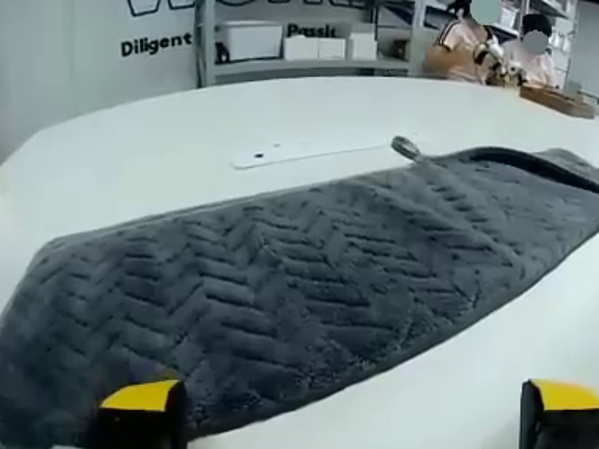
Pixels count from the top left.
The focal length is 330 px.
**Question:** Let me know the depth of the surface at 167,118.
**Answer:** 55.9 cm

**Question:** Who's farther from the camera here, the surface at 406,66 or the surface at 384,113?
**Answer:** The surface at 406,66

**Question:** How much distance separates the camera from the surface at 208,145?
**Answer:** 40.9 cm

**Question:** From the camera's point of view, which is nearer: the surface at 220,267 or the surface at 225,83?
**Answer:** The surface at 220,267

